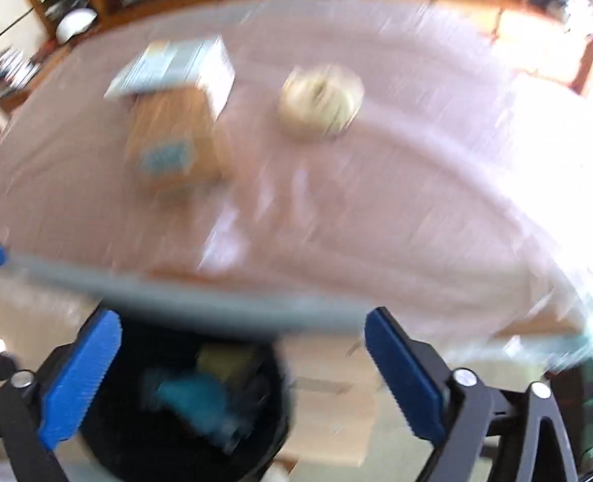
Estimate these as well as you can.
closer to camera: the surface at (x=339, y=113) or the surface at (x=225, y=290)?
The surface at (x=225, y=290)
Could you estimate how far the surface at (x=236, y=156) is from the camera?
20.4 centimetres
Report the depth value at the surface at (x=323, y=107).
19.3 centimetres
